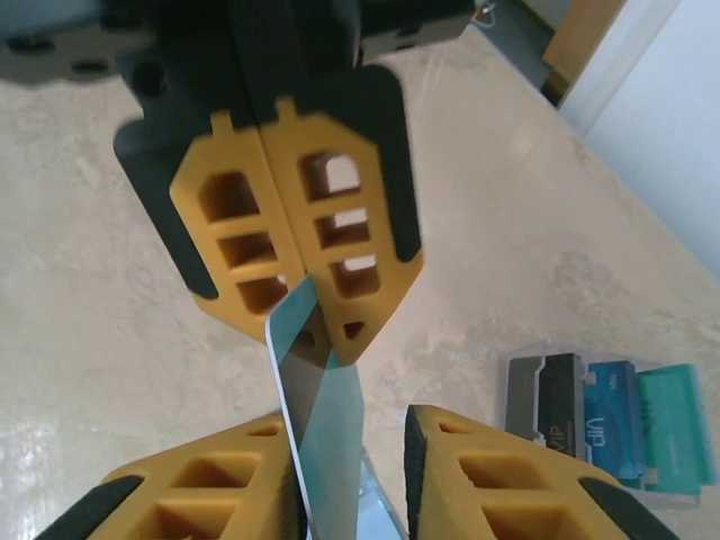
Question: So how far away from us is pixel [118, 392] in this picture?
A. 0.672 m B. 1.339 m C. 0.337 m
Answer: C

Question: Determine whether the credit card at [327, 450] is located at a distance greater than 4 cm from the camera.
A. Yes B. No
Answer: A

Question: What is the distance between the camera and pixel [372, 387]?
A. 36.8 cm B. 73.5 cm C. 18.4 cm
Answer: A

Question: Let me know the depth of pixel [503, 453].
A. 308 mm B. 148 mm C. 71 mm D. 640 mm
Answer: C

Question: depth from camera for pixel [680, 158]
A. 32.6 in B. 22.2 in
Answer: B

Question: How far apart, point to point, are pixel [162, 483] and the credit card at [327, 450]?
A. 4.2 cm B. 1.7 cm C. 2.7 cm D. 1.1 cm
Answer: C

